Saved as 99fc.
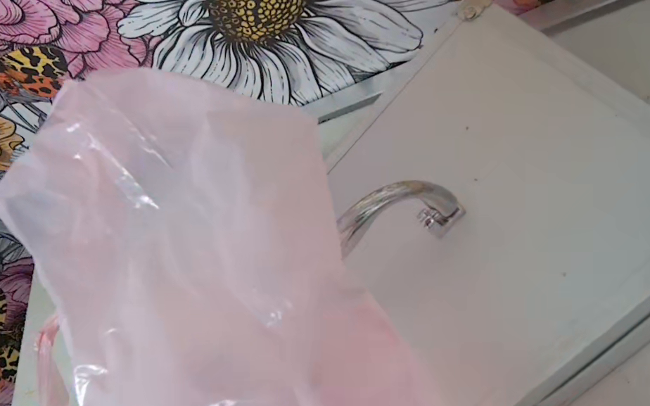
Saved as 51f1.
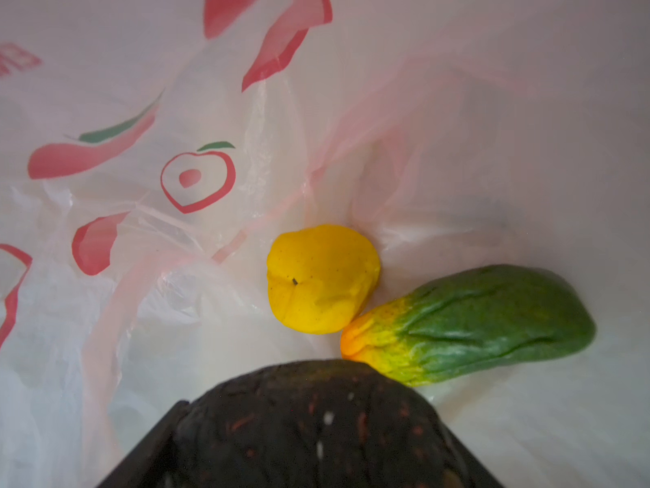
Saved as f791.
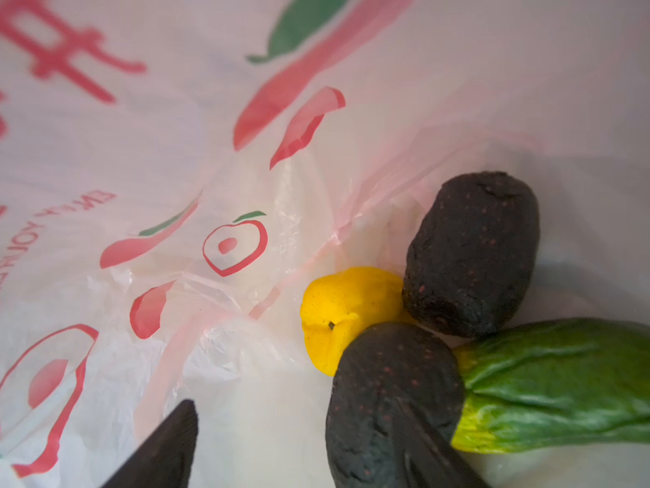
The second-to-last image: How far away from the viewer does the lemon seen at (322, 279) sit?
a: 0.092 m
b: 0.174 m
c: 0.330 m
b
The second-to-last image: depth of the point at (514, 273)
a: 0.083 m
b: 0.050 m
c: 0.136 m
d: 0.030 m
c
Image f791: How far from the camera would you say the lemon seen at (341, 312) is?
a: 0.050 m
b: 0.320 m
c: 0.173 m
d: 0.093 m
c
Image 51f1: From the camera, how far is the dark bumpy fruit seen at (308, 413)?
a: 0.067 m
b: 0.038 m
a
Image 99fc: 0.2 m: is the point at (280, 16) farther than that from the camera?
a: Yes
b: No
a
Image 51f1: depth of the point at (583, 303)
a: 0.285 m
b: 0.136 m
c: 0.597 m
b
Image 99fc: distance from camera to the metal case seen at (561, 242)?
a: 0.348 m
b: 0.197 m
b
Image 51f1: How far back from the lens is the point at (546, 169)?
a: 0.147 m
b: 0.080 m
a
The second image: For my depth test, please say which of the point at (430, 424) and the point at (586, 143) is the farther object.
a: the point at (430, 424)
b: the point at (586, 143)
b
